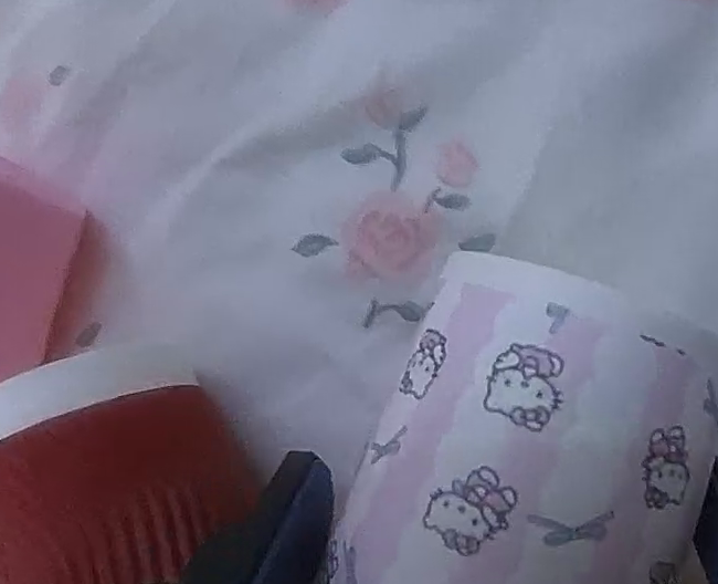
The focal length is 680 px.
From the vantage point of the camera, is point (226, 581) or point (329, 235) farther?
point (329, 235)

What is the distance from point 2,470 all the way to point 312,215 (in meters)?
0.085

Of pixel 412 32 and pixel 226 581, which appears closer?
pixel 226 581

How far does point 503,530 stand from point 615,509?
1.6 centimetres

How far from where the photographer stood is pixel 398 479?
0.095 m

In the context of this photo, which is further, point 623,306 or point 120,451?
point 120,451

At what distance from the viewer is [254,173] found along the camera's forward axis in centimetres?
15.6

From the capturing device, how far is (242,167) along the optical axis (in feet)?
0.515

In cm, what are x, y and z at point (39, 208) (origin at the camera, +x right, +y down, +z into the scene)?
(-7.6, -1.9, 14.7)

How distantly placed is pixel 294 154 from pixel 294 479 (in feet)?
0.250

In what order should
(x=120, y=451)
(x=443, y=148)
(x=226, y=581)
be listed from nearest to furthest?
(x=226, y=581)
(x=120, y=451)
(x=443, y=148)

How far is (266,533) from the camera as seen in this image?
0.095 m

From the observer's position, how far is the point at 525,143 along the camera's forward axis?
0.135 meters

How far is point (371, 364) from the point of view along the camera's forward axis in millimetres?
149

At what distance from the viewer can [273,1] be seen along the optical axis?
0.498 ft

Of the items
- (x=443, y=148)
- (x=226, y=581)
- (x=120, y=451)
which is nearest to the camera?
(x=226, y=581)

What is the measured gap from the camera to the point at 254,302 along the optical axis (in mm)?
157

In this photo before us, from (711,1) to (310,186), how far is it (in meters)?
0.096

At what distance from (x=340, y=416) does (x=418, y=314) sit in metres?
0.029

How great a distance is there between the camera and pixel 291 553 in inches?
3.80

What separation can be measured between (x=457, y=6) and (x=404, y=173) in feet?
0.126

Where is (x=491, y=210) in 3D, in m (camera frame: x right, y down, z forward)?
(0.027, -0.017, 0.139)

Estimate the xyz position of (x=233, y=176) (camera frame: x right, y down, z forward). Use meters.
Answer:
(-0.030, -0.027, 0.158)
